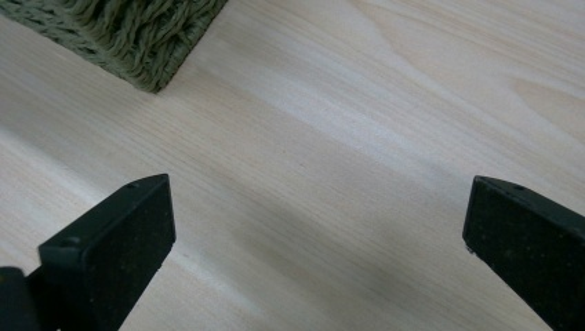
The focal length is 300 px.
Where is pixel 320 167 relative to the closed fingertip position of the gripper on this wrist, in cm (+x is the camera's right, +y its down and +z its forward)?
(0.4, -0.6, 1.8)

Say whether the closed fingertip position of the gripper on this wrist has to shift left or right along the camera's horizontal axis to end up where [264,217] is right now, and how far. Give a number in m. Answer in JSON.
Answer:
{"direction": "left", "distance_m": 0.021}

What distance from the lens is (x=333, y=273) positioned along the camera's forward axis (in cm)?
12.0

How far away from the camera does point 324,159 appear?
5.17 inches

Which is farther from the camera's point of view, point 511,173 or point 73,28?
point 511,173

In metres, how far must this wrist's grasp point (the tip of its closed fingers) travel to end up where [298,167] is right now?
0.020

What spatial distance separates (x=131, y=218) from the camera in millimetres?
68

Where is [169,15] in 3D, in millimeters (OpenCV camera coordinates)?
(-51, -62, 124)

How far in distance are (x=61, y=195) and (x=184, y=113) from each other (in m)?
0.066

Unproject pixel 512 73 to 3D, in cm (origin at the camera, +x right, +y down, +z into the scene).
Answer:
(10.1, -4.2, 13.6)

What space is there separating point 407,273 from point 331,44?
0.354 feet

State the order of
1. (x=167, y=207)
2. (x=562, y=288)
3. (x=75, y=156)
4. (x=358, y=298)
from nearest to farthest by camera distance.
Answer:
(x=562, y=288) < (x=167, y=207) < (x=358, y=298) < (x=75, y=156)

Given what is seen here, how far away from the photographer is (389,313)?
0.116 m

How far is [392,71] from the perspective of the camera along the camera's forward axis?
5.50 inches

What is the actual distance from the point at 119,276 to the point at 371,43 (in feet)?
0.451

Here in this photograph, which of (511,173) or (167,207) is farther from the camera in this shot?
(511,173)

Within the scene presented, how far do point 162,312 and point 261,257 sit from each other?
0.045 meters

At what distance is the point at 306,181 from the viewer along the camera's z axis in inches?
5.10

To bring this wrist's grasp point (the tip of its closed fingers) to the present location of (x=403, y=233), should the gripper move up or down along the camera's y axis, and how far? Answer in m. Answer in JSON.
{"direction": "down", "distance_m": 0.022}

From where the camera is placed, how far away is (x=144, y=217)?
2.85 inches

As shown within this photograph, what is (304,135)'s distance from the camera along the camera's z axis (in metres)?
0.134

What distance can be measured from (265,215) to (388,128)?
6.6 centimetres

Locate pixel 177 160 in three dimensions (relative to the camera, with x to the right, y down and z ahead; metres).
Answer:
(-0.052, -0.002, 0.135)

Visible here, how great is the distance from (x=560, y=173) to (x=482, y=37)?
0.070 m

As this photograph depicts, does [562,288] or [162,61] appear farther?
[162,61]

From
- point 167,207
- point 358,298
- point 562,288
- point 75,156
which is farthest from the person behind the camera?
point 75,156

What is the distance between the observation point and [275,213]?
0.417ft
